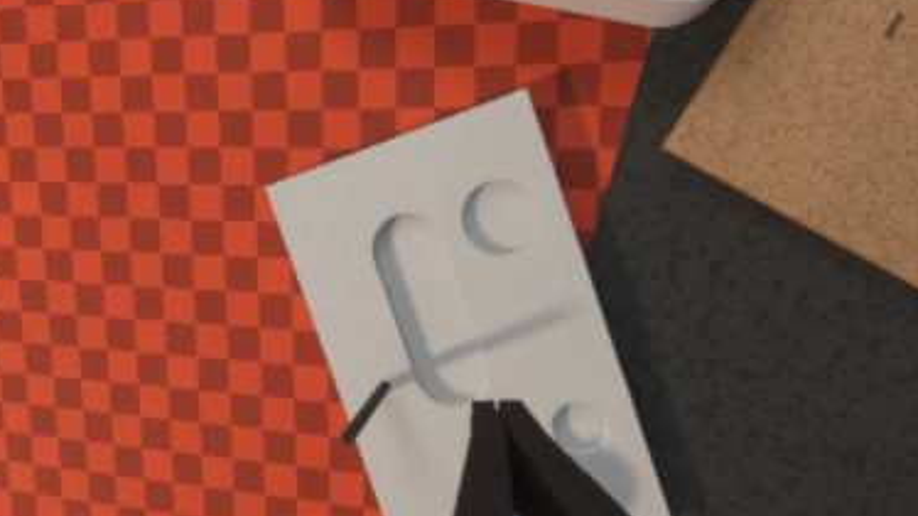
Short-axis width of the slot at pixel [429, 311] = 3.6 centimetres
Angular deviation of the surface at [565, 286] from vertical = 90 degrees
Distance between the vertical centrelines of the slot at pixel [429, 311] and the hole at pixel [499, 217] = 5.7 centimetres
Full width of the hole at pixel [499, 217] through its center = 3.6 centimetres
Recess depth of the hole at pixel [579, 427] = 0.5 centimetres
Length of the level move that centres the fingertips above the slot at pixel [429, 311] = 4.4 centimetres
